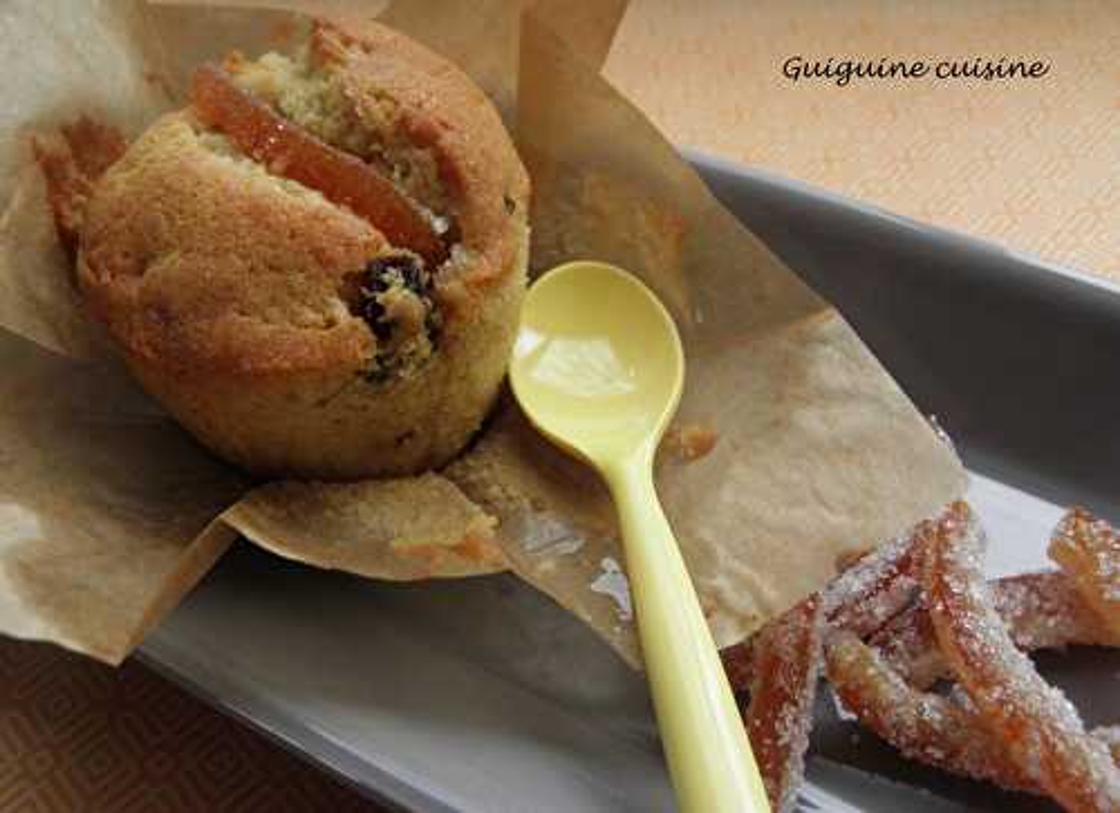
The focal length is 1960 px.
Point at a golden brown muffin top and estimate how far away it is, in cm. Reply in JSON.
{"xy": [285, 238], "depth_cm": 27.9}
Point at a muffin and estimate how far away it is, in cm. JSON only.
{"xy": [319, 256], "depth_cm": 27.9}
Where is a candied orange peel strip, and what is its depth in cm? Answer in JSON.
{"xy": [312, 162], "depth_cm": 28.5}
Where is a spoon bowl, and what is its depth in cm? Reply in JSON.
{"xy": [596, 361], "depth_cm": 31.4}
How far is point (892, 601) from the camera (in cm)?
29.0
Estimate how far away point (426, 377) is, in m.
0.29
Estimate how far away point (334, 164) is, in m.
0.28
